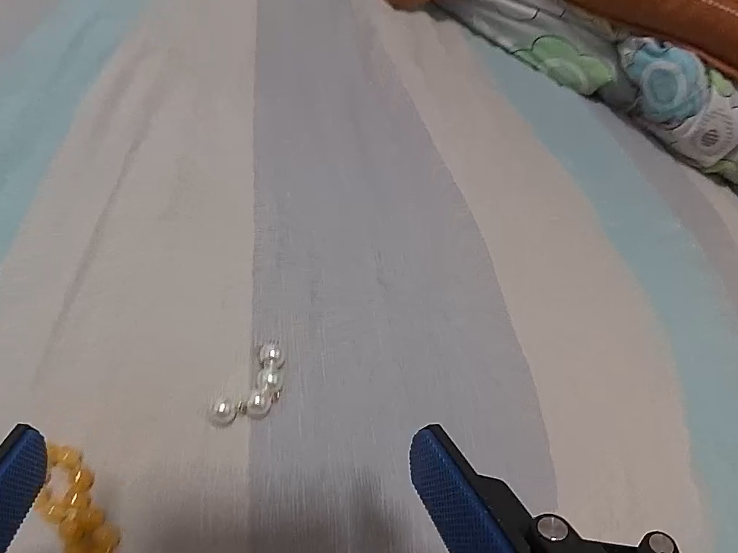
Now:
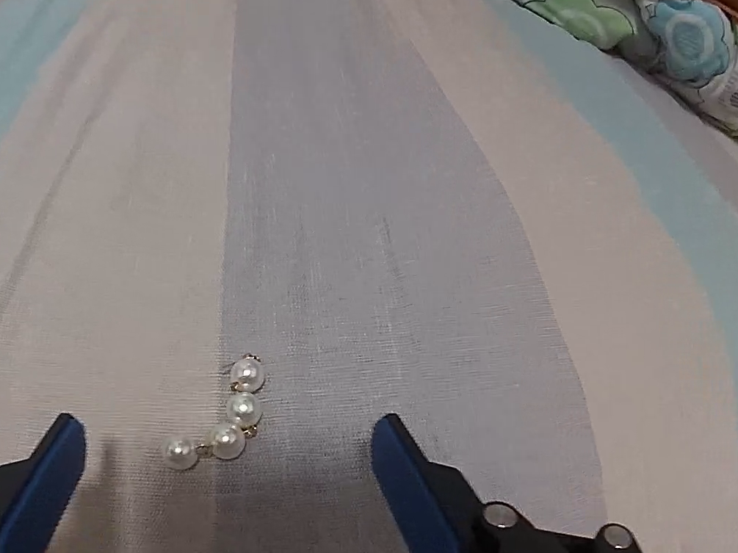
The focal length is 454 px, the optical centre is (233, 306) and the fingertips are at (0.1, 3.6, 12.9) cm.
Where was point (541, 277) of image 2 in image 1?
[504, 295]
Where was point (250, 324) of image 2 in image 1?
[274, 317]
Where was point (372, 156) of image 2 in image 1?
[370, 192]
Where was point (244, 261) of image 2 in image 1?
[269, 269]
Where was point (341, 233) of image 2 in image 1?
[345, 253]
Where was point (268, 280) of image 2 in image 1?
[288, 286]
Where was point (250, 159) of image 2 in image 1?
[272, 189]
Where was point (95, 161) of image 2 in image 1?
[142, 183]
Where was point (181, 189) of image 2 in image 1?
[216, 210]
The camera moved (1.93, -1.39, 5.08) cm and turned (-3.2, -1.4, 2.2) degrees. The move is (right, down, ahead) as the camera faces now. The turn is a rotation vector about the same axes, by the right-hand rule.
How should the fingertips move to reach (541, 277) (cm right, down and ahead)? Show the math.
Match in image 1: (504, 295)
Lens distortion: too large to triangulate
Depth by eye ≈ 17.7 cm
Right of the camera ≈ 14.5 cm
Down from the camera ≈ -1.4 cm
From the fingertips = (right, down, depth) − fingertips = (14.5, -1.4, 17.7) − (0.1, 3.6, 12.9) = (14.4, -5.0, 4.8) cm
Between the fingers? no
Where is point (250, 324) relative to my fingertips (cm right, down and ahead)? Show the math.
Match in image 1: (274, 317)
Lens distortion: small
With the camera's turn undone = (274, 317) rotated by (3.2, 1.4, -2.2) degrees = (285, 290)
Disparity in x = 285 − 250 = 35 px
Pixels from centre = 285 − 233 = 52 px
Depth = (focal length × move right − pixels from centre × move ahead) / disparity = (454 × 1.93 − 52 × 5.08) / 35 = (876.22 − 264.16) / 35 = 612.06 / 35 = 17.5 cm
Right of the camera = (x − centre x) × depth / focal length = (250 − 233) × 17.5 / 454 = 0.7 cm
Down from the camera = (y − centre y) × depth / focal length = (324 − 306) × 17.5 / 454 = 0.7 cm
From the fingertips = (right, down, depth) − fingertips = (0.7, 0.7, 17.5) − (0.1, 3.6, 12.9) = (0.6, -2.9, 4.6) cm
Between the fingers? no
